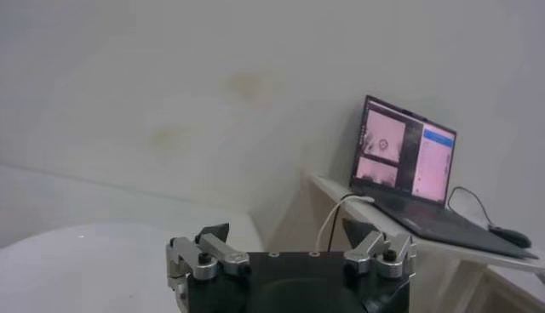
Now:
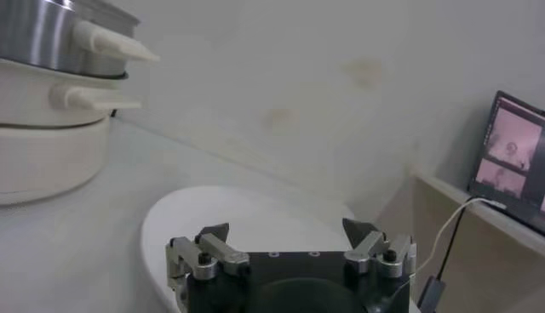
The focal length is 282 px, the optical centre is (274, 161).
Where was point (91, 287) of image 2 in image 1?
out of view
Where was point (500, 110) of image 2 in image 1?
[370, 112]
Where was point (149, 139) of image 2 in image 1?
[10, 178]
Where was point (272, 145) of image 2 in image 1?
[162, 165]
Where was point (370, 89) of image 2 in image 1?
[255, 102]
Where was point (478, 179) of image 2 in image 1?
[358, 176]
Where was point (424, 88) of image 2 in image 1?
[305, 97]
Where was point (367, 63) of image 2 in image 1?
[248, 77]
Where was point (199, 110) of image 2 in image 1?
[75, 138]
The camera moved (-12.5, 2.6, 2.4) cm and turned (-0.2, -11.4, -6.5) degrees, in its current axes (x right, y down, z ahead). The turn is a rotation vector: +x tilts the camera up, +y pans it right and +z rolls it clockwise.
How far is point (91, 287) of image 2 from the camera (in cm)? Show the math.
Match in image 1: out of view, so can't triangulate
Depth ≈ 23.7 cm
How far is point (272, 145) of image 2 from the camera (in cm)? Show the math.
Match in image 1: (162, 165)
Lens distortion: small
Corrected for the turn = (162, 165) rotated by (0.2, 11.4, 6.5) degrees = (223, 155)
Shift in x = 223 − 272 = -49 px
Pixels from centre = 223 − 274 = -51 px
Depth = (focal length × move right − pixels from centre × move ahead) ÷ shift = (282 × (-12.5) − (-51) × 2.4) ÷ (-49) = (-3525 − (-122.4)) ÷ (-49) = -3402.6 ÷ (-49) = 69.4 cm
